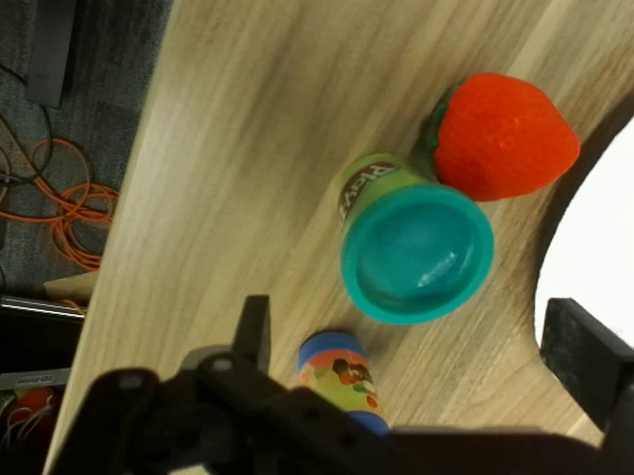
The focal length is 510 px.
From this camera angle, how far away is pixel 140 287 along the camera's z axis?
0.219 meters

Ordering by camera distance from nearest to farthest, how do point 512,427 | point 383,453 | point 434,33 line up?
point 383,453 → point 434,33 → point 512,427

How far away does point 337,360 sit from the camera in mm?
227

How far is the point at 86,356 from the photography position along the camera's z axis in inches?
9.17

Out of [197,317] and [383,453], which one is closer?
[383,453]

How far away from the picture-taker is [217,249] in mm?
217

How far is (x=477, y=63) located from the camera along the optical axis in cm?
19.5

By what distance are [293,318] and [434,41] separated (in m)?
0.133

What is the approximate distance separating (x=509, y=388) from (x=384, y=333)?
0.292 feet

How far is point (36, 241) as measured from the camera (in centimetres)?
132.6

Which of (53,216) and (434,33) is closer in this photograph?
(434,33)

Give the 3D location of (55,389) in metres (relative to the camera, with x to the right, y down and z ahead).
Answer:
(-0.674, 0.393, 1.308)

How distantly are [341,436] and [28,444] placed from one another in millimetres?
1149

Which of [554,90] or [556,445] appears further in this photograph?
[554,90]

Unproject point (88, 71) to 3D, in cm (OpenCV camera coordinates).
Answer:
(-51.6, -37.7, 115.9)

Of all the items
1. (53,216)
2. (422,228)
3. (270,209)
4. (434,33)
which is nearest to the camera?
(422,228)

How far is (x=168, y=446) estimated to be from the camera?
10.8 cm

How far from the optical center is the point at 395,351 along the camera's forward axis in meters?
0.259

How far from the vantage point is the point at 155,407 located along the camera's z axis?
10.3cm

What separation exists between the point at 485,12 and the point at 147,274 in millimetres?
168

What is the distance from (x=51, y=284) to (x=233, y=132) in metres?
1.396

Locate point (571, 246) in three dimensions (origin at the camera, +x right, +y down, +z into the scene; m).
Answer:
(0.108, 0.004, 0.217)

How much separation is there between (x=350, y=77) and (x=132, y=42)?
111.3cm
